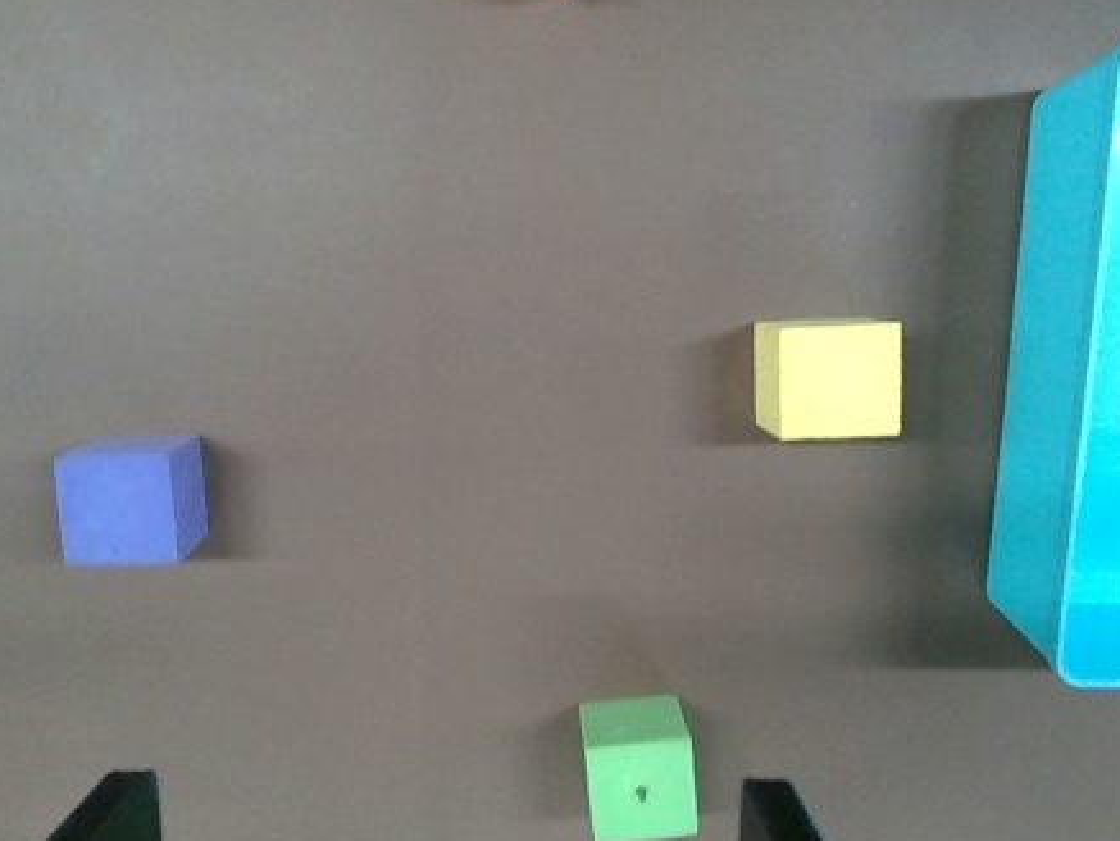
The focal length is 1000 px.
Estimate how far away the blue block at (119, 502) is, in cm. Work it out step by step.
Real span ≈ 7.6 cm
Endpoints: (57, 507), (203, 496)
Apparent span = sqrt((203 - 57)^2 + (507 - 496)^2) = 146 px
Depth = focal length * real span / apparent span = 1000 * 7.6 / 146 = 52.1 cm
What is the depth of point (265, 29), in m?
0.55
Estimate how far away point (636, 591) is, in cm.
60.1
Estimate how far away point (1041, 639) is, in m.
0.53
